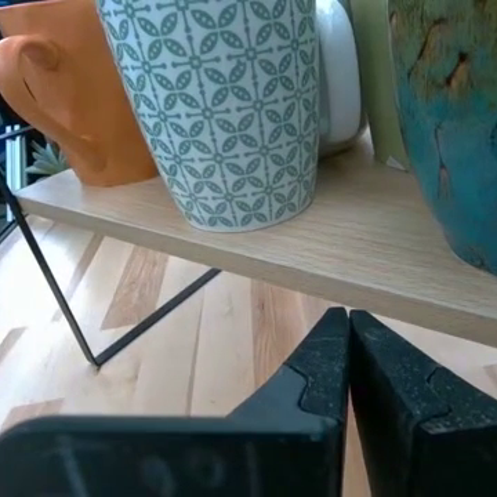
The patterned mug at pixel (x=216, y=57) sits four inches from the gripper's fingertips.
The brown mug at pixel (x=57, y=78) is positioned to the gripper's left.
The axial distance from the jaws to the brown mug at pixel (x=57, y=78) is five inches.
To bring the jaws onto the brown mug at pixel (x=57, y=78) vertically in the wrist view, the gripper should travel two inches up.
